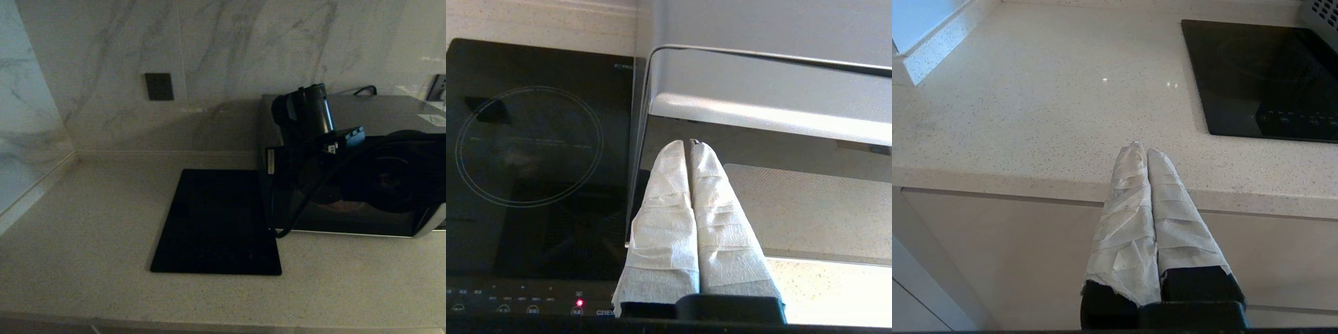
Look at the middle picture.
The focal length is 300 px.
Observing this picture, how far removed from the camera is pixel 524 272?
310 millimetres

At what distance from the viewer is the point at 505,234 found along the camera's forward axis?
32.4 centimetres

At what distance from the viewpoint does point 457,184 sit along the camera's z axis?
340 millimetres

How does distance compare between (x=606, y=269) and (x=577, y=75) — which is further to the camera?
(x=577, y=75)

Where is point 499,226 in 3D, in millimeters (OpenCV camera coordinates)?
(-190, 67, 326)

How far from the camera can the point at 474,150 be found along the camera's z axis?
359mm

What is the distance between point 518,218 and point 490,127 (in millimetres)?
130

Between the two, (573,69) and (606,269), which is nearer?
(606,269)

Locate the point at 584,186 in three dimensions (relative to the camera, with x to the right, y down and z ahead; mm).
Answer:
(-102, 23, 358)

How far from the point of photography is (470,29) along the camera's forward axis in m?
0.441

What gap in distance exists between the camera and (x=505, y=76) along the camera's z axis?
0.410m

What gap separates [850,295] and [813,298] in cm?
5.0

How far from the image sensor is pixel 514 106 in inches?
15.42

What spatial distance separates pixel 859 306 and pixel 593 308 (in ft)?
1.049

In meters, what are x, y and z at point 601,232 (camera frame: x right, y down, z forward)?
(-0.077, 0.074, 0.338)

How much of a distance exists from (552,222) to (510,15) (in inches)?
13.63

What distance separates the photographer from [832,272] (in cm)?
38.8

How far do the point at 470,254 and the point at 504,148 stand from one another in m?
0.129

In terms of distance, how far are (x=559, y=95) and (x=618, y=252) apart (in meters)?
0.228

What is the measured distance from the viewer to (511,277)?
306 mm
